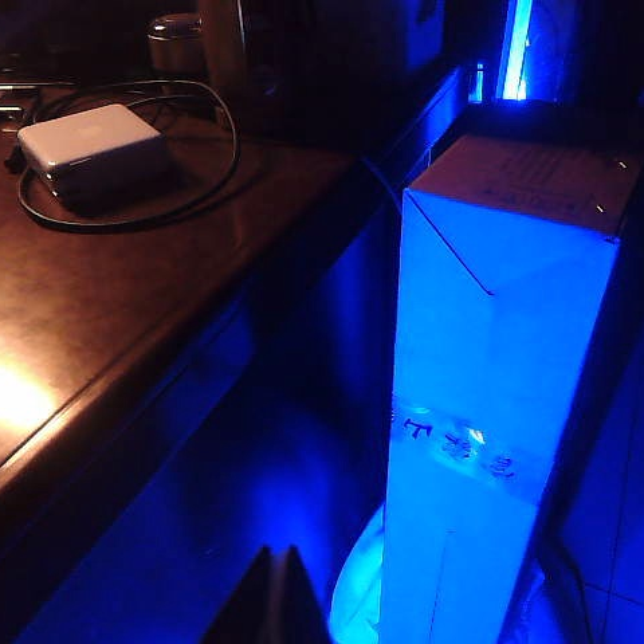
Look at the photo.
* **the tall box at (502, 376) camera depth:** 37.4 centimetres
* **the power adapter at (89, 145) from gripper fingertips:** 37.4 centimetres
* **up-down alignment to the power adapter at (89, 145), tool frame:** 3.1 centimetres down
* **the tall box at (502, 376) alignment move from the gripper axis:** 10.6 centimetres to the right / 14.3 centimetres down
